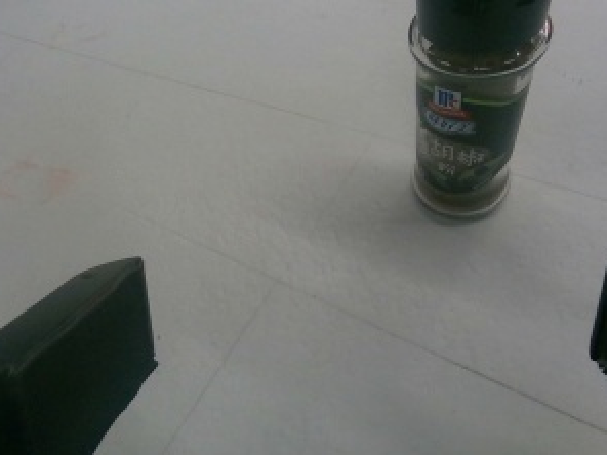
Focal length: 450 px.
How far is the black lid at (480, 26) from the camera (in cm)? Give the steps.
True span ≈ 3.5 cm
Opposite edges: (419, 26), (542, 26)
Span in the image = 542 − 419 = 123 px
Depth = focal length × true span / span in the image = 450 × 3.5 / 123 = 12.8 cm
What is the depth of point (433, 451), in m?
0.151
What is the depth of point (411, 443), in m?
0.154
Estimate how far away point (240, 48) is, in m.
0.292
